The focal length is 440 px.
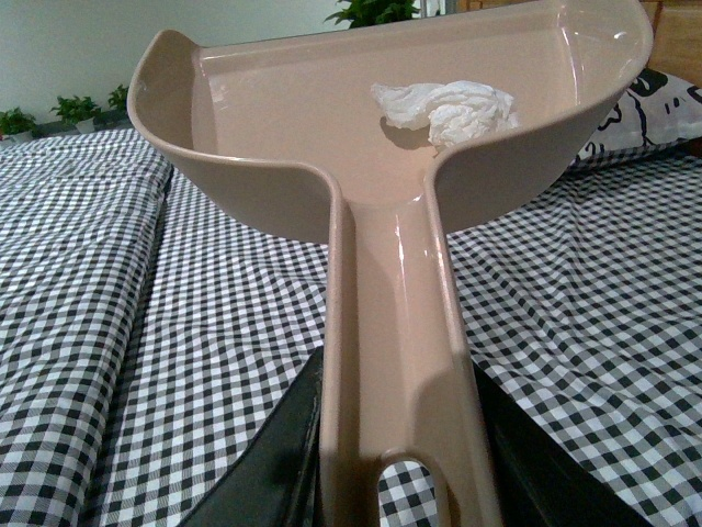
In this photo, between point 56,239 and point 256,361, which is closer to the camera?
point 256,361

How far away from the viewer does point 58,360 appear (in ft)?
1.539

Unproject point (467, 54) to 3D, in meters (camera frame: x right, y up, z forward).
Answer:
(0.062, 0.113, 0.229)

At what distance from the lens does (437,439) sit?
0.078m

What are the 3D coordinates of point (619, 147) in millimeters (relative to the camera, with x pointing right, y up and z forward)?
(474, 214, 764)

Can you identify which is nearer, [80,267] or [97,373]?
[97,373]

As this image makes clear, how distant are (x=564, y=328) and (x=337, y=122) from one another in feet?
1.301

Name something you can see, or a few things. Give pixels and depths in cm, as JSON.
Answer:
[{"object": "beige plastic dustpan", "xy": [275, 122], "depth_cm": 23.0}, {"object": "trash", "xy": [449, 108], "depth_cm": 20.2}]

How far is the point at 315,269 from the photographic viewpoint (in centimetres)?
68.5

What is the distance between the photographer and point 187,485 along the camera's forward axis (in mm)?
397

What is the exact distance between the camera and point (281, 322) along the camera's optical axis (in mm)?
583

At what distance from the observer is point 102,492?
40.1cm

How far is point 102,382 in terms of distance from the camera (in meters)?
0.459

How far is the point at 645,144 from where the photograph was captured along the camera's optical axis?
768 mm

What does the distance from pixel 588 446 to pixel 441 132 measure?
32.2 cm

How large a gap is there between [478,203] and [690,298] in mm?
526

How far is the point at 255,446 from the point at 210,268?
0.707 m

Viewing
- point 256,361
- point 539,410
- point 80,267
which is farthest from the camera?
point 80,267
